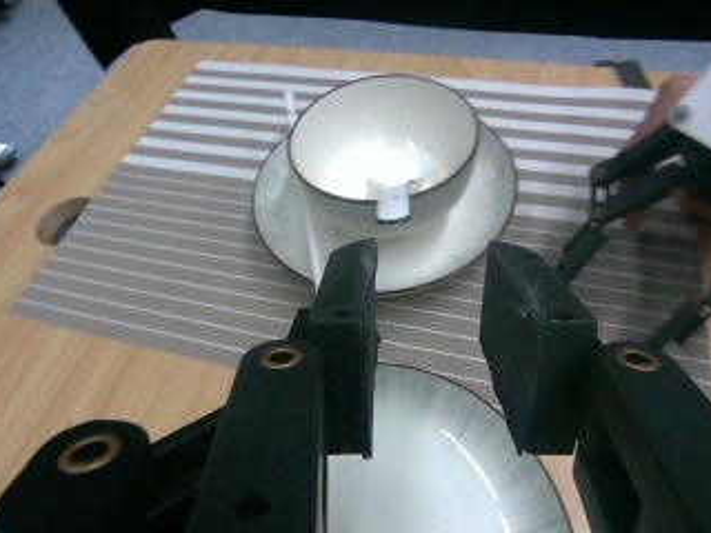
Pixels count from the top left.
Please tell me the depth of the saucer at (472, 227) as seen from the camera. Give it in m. The depth is 0.324 meters.
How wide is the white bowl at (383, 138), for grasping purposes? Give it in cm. 11.2 centimeters or so.
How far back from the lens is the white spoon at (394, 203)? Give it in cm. About 24.1 centimeters.
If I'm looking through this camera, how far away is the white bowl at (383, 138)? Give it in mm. The depth is 333 millimeters.
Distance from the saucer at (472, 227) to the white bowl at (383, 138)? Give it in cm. 8.7 centimeters
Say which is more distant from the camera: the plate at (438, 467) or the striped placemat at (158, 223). The striped placemat, it's more distant.
